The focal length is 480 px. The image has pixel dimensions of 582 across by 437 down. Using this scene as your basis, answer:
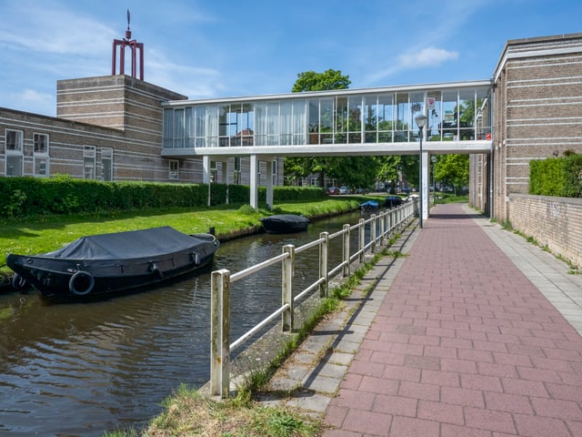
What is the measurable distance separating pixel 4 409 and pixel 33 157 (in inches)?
834

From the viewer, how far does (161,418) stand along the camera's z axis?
3.35 m

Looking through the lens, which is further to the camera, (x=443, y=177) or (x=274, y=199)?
(x=443, y=177)

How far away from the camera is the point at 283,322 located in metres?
5.40

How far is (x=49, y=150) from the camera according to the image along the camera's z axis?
23.8m

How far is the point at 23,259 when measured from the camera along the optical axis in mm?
8635

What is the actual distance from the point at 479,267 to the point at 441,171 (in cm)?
5121

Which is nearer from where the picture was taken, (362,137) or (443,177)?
(362,137)

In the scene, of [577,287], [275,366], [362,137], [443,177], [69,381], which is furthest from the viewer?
[443,177]

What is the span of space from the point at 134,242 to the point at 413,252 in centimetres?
707

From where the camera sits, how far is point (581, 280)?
8532 millimetres

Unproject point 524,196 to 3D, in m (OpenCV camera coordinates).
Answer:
(8.21, -0.79, 16.98)

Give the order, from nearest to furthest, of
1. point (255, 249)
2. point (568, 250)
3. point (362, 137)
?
point (568, 250), point (255, 249), point (362, 137)

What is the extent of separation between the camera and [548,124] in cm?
2090

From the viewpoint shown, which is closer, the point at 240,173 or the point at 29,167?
the point at 29,167

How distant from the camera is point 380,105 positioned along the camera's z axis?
2757cm

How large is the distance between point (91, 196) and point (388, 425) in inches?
719

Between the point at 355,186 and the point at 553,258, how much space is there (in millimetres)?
37474

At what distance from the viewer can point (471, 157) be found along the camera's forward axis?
1666 inches

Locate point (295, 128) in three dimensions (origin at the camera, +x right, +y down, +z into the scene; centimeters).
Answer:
(24, -551, 2922)

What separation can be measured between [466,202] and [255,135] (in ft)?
111

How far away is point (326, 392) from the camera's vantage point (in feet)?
12.2

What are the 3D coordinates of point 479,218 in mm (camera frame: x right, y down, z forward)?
(10829, -27, 27600)
